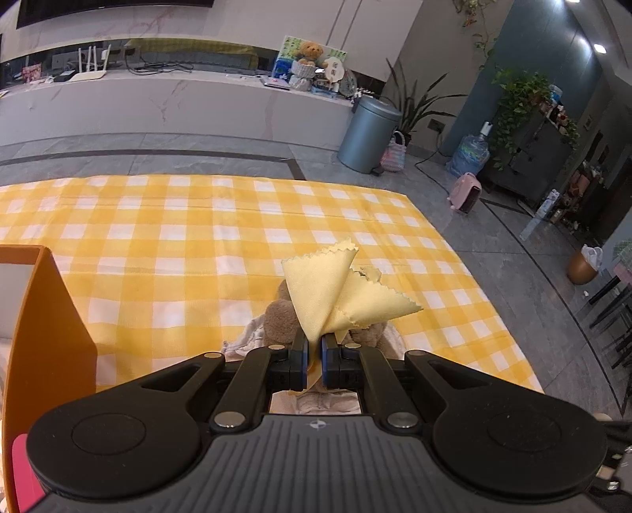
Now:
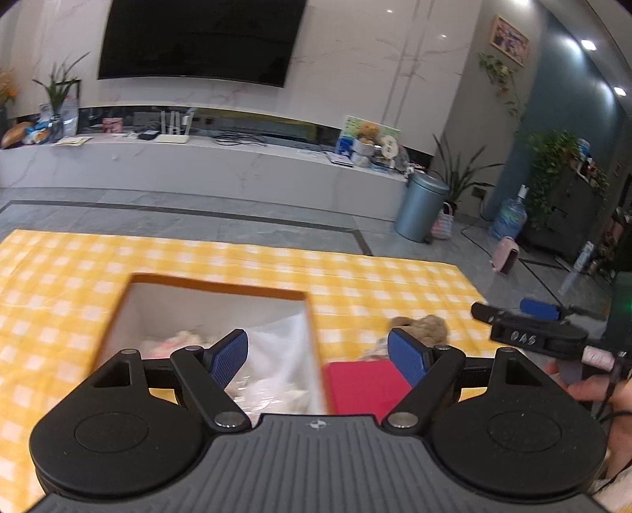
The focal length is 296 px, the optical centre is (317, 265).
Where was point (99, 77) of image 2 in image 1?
[18, 26]
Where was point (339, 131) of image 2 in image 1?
[276, 53]
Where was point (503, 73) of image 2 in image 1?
[472, 4]
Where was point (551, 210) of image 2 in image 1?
[516, 151]
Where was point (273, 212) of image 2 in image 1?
[196, 143]
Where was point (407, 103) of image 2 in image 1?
[358, 24]
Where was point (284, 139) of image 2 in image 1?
[213, 64]
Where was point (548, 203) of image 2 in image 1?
[513, 144]
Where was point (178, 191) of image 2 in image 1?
[94, 132]
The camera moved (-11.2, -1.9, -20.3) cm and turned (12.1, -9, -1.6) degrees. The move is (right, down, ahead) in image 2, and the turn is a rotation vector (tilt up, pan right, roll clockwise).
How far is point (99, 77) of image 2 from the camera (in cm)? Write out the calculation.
In image 1: (18, 26)
Lens distortion: too large to triangulate
Depth ~ 110.8 cm
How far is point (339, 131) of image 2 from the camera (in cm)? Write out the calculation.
In image 1: (276, 53)
Lens distortion: too large to triangulate
Depth ~ 176.2 cm
